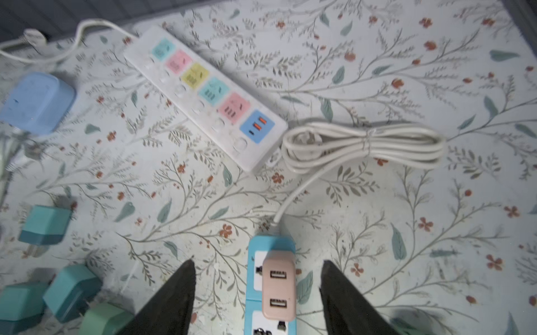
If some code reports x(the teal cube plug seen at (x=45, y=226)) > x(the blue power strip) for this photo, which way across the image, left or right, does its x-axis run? left
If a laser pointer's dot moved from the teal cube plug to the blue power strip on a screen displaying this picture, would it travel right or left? right
